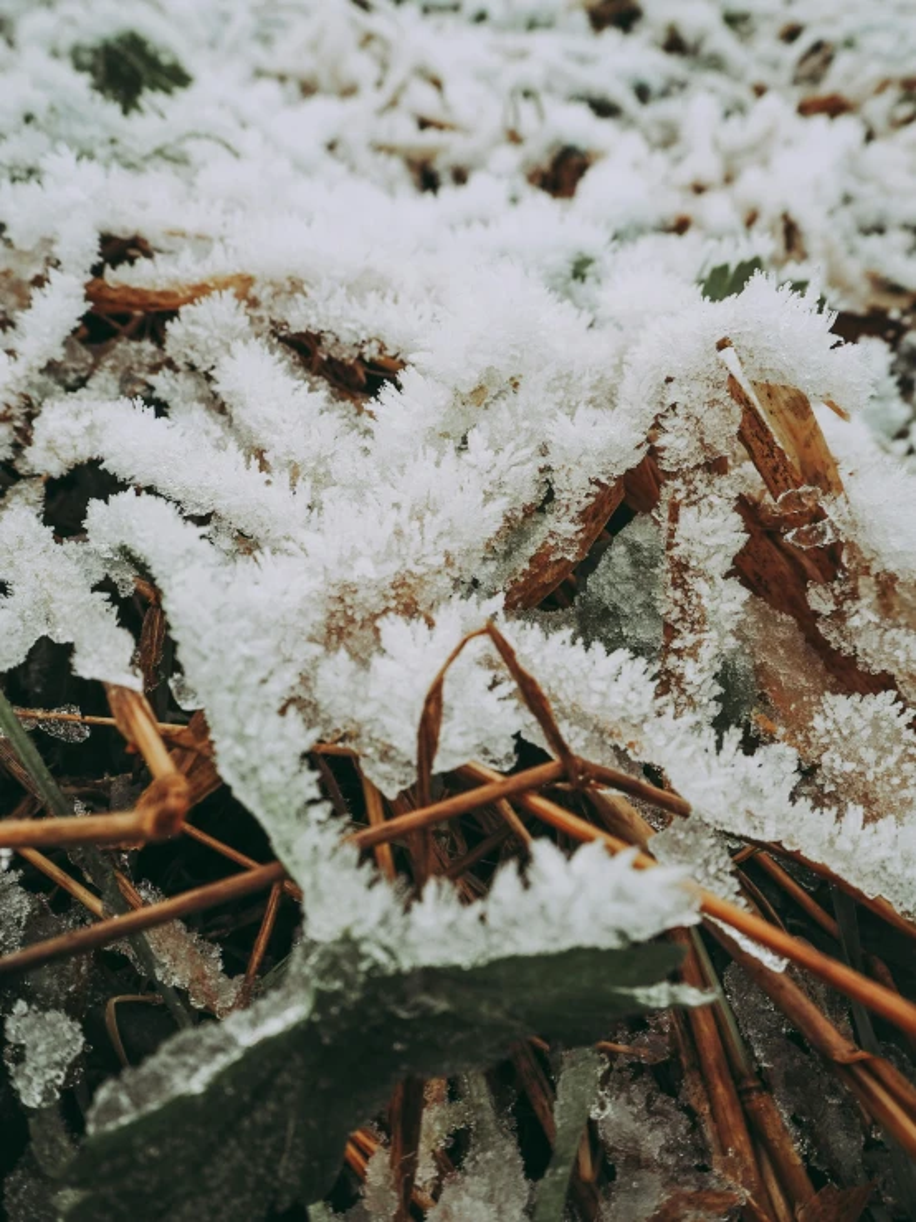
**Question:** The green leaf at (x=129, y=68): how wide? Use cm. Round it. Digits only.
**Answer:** 2

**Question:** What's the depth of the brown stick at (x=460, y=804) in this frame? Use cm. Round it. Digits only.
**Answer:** 14

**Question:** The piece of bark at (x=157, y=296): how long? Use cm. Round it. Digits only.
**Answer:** 3

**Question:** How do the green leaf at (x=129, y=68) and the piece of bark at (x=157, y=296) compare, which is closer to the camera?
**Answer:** piece of bark

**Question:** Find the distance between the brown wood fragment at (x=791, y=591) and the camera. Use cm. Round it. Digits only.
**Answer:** 17

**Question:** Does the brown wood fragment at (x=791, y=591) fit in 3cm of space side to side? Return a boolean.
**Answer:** True

